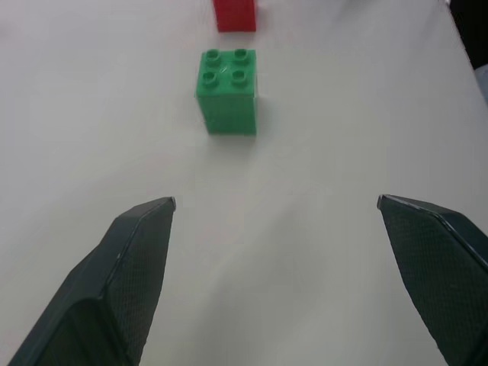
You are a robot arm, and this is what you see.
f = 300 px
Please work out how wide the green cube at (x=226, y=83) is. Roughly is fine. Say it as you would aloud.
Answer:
thirty-one millimetres
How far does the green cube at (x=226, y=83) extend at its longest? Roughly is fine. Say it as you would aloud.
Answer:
forty-seven millimetres
